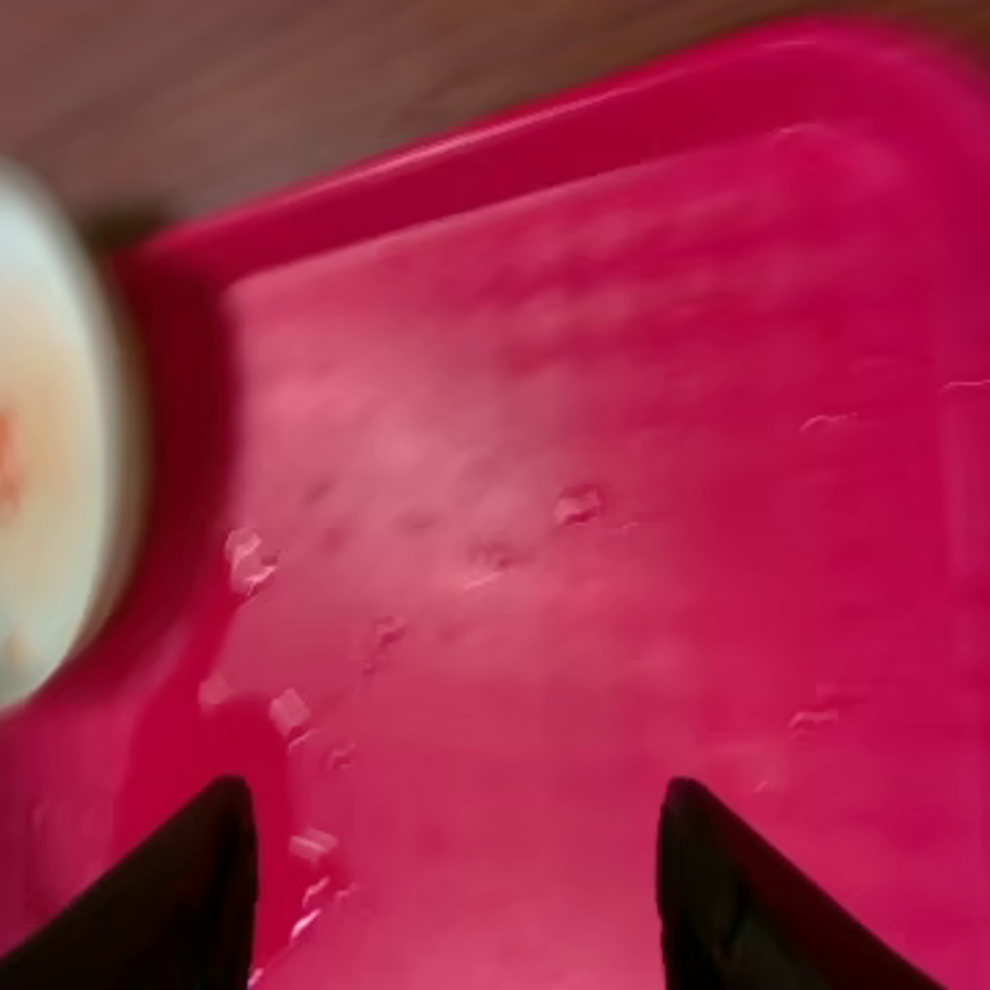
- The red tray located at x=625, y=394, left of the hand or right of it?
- To reach the red tray located at x=625, y=394, the hand has to go right.
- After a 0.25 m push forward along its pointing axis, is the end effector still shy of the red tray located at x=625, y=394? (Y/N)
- N.
